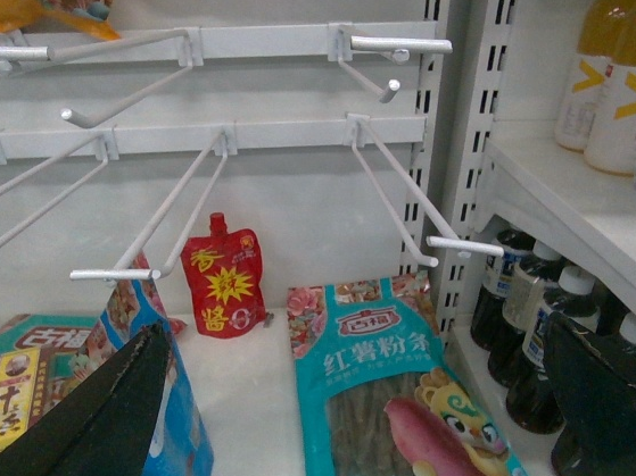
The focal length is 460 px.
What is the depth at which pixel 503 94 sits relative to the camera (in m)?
0.541

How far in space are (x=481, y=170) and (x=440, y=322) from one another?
0.821 feet

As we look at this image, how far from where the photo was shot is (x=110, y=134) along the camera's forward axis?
1.599 feet

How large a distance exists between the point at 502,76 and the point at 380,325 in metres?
0.325

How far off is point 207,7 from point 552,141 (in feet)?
1.359

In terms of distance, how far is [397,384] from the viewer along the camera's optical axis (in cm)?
47.1

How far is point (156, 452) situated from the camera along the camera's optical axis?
33.6cm

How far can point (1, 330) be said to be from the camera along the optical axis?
54.3cm

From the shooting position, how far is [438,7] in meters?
0.493

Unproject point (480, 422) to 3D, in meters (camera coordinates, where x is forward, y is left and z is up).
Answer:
(0.452, -0.161, -0.183)

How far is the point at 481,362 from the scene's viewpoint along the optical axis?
25.07 inches

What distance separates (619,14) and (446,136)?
21.4cm

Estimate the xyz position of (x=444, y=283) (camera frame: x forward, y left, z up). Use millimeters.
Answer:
(676, -185, -67)

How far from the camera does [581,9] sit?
496 millimetres

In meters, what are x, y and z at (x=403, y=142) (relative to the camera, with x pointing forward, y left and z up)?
(0.555, -0.103, 0.115)

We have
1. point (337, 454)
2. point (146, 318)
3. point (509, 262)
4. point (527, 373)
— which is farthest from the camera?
point (509, 262)

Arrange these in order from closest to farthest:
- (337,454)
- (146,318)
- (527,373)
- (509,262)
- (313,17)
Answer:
(146,318)
(337,454)
(313,17)
(527,373)
(509,262)

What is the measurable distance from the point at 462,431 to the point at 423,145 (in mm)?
326

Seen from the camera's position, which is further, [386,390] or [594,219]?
[386,390]

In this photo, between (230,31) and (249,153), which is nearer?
(230,31)

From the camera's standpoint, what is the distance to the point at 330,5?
465 mm

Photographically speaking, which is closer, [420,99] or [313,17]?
[313,17]

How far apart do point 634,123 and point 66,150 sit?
523 millimetres
